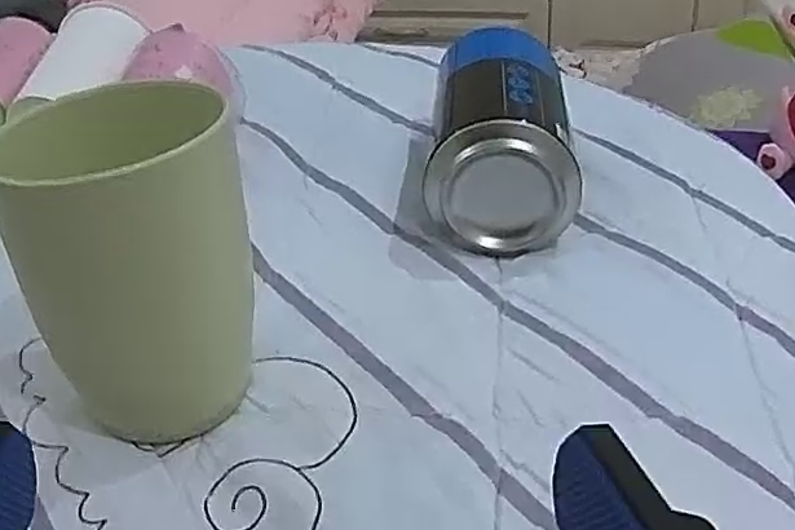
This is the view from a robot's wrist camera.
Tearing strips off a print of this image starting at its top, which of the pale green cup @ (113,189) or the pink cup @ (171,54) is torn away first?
the pink cup
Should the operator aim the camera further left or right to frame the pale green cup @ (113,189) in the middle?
left
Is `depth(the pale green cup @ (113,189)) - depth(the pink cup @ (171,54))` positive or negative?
negative
